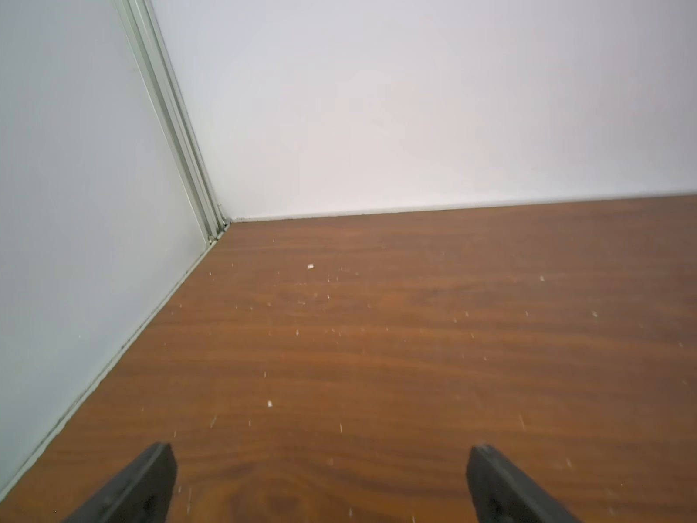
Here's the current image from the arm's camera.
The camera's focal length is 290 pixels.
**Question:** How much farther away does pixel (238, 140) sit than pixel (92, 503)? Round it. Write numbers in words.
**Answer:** forty-one centimetres

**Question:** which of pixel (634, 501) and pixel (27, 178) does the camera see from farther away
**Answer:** pixel (27, 178)

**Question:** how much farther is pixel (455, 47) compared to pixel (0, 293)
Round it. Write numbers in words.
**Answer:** seventeen centimetres

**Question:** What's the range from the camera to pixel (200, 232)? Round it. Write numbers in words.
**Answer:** forty-nine centimetres

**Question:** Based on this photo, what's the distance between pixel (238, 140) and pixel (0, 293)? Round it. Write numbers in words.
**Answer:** thirty-four centimetres

